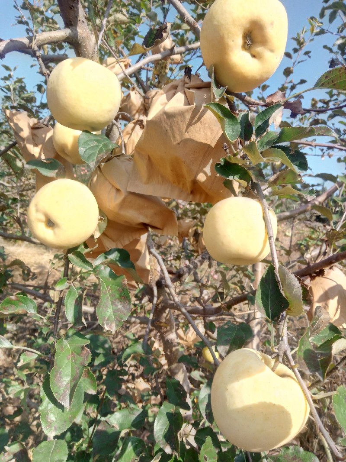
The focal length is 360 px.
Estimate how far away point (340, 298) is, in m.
0.467
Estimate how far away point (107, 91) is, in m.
0.373
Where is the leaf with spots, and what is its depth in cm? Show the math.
Pixel: (68, 366)
Edge pixels: (59, 402), (77, 333)
Size in pixels = sqrt((77 - 59)^2 + (402 - 333)^2) = 71 px
Real size ≈ 7.2 cm
Distance = focal length * real size / size in pixels = 360 * 7.2 / 71 = 36.5 cm
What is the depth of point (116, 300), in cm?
38.6
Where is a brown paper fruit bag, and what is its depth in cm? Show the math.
Pixel: (180, 146)
Edge pixels: (177, 198), (185, 77)
Size in pixels = sqrt((185 - 177)^2 + (198 - 77)^2) = 121 px
Real size ≈ 12.9 cm
Distance = focal length * real size / size in pixels = 360 * 12.9 / 121 = 38.4 cm
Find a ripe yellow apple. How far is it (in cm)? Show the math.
Pixel: (257, 402)
Edge pixels: (225, 357), (286, 442)
Size in pixels = sqrt((286 - 225)^2 + (442 - 357)^2) = 105 px
Real size ≈ 8.7 cm
Distance = focal length * real size / size in pixels = 360 * 8.7 / 105 = 29.8 cm
